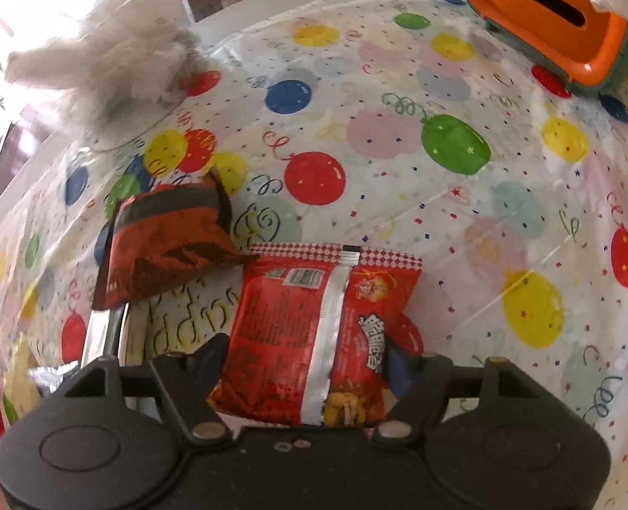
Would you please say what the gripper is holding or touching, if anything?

The gripper's jaws are around a shiny snack packet, and appear to be holding it.

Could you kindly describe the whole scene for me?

A dark gripper reaches over a table covered with a white tablecloth printed with colourful balloons and streamers. Two snack packets are near the gripper, with a pale, crumpled plastic-like item at the upper left and an orange object at the upper right.

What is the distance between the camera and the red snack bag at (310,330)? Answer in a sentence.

It's 12.8 centimeters away.

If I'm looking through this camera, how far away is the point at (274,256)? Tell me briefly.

Close to 17.1 centimeters.

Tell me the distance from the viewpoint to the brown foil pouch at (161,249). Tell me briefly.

Estimated at 16.1 centimeters.

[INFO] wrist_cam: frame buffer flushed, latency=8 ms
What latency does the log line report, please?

8 ms

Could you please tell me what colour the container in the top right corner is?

The container in the top right corner is mostly orange.

